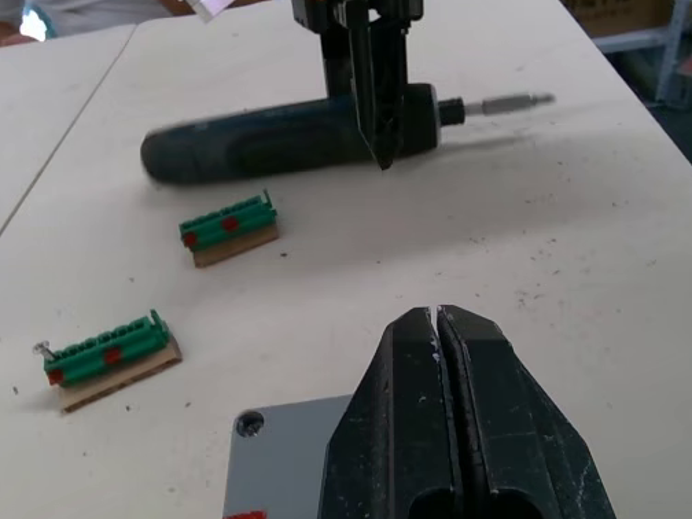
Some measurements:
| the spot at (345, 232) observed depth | 11 in. |
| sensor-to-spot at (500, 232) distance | 10 in. |
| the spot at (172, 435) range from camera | 8 in. |
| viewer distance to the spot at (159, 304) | 11 in. |
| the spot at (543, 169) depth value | 11 in. |
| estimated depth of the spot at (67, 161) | 16 in. |
